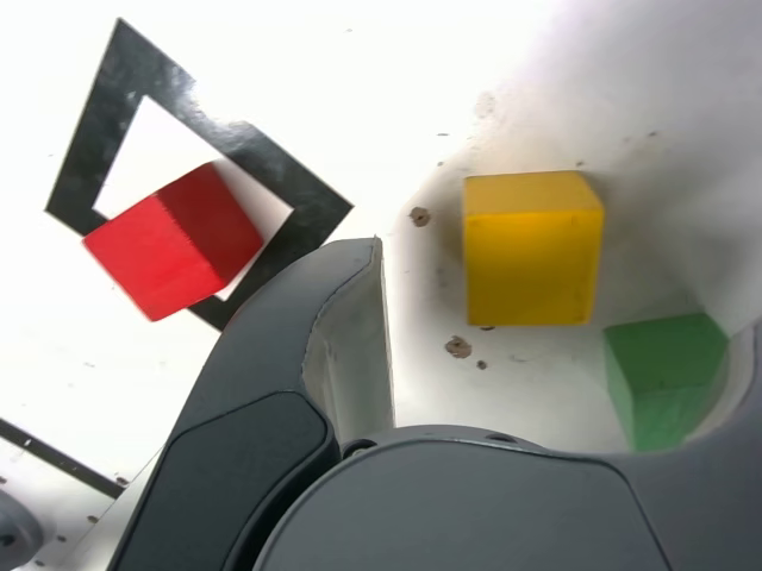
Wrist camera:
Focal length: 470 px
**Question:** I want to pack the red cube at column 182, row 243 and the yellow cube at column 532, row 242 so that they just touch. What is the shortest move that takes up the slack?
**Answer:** Approx. 83mm

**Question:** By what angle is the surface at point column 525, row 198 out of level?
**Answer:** Approx. 89°

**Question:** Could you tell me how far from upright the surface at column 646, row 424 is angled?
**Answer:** Approx. 81°

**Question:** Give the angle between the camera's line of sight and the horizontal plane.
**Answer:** Approx. 59°

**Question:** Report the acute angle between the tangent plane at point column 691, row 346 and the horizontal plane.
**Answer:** Approx. 88°

